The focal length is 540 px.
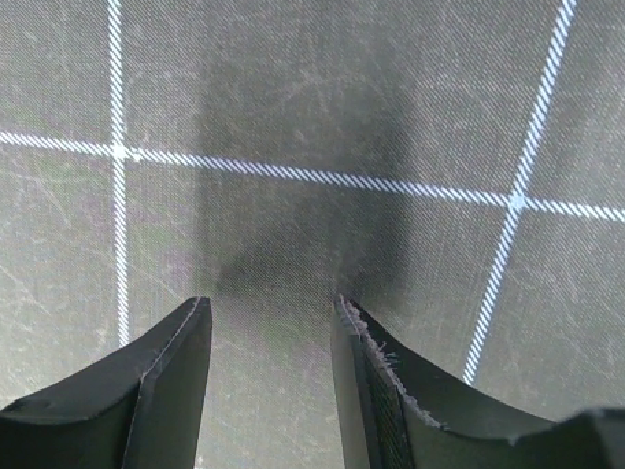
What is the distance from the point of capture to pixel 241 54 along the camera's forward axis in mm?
131

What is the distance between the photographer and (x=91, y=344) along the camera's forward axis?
0.167 meters

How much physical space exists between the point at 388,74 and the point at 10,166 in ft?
0.354

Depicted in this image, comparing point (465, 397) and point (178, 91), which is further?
point (178, 91)

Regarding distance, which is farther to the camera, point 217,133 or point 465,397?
point 217,133

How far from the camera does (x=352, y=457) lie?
0.117 m

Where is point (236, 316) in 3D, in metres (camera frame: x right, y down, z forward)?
(-0.022, 0.024, 0.157)

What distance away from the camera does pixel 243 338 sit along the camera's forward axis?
6.27 inches

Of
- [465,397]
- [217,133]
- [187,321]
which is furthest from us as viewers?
[217,133]

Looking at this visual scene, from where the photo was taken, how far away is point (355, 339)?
11.7 centimetres

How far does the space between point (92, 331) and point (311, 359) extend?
0.229 ft

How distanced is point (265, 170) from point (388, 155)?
0.032 metres

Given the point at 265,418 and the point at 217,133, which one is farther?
the point at 265,418

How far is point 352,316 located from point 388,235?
0.025 metres

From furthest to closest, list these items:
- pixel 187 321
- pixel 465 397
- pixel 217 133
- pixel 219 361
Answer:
pixel 219 361 > pixel 217 133 > pixel 187 321 > pixel 465 397

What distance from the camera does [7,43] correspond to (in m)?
0.136

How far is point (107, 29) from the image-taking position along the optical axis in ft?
0.434

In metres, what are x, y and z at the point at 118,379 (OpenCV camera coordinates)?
(-0.031, 0.023, 0.083)

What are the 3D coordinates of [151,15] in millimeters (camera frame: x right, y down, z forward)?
(-39, -53, 130)

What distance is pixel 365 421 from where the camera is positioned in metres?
0.100

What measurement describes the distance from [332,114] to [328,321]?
0.058m

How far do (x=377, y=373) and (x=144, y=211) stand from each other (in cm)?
8.6

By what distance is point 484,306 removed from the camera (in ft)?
0.481
